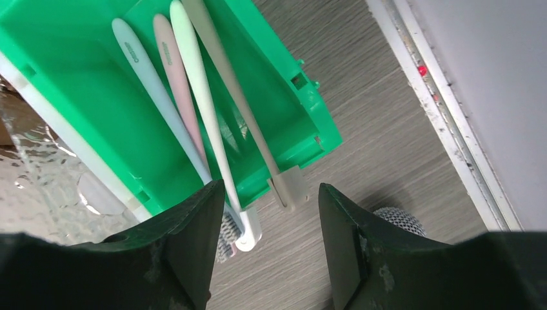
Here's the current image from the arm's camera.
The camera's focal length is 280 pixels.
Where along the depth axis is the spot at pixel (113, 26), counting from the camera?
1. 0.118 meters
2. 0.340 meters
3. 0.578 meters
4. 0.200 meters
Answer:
4.
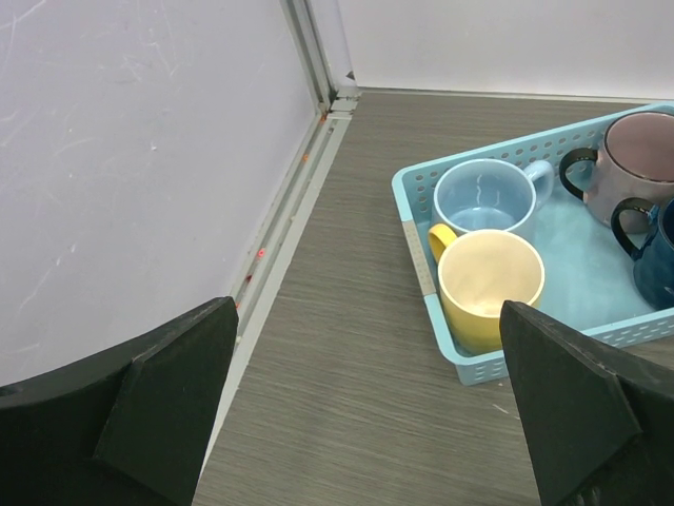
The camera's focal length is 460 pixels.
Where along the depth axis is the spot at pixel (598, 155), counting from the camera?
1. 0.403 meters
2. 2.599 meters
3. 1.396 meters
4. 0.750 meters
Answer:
1.
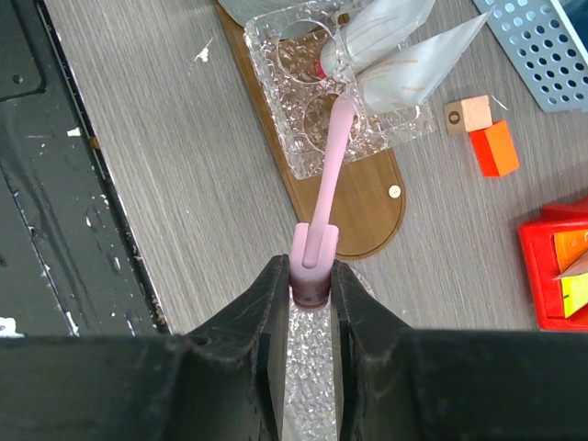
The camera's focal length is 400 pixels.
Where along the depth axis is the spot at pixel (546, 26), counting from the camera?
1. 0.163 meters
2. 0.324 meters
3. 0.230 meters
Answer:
2.
